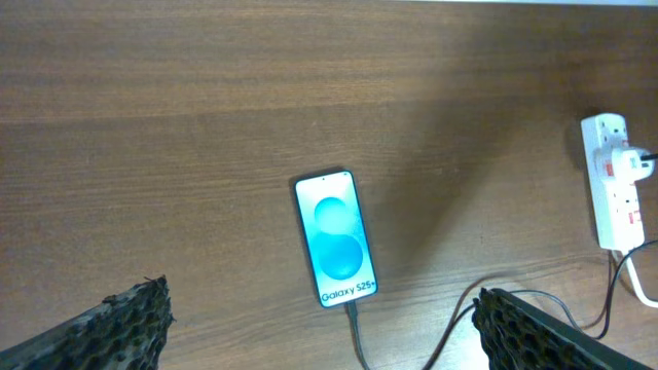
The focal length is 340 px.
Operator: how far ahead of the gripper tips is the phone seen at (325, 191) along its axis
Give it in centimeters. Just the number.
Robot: 29.7
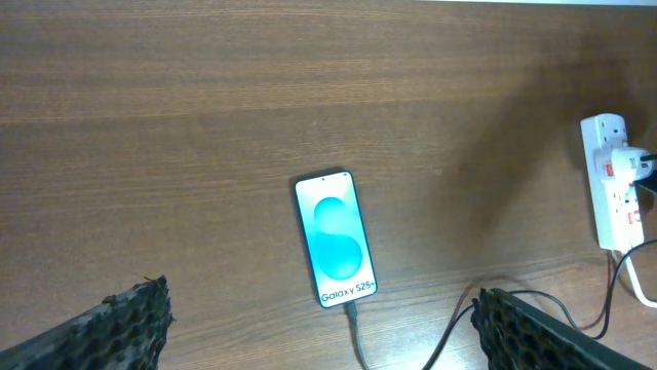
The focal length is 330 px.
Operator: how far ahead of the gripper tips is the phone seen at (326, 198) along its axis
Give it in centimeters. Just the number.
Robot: 29.3
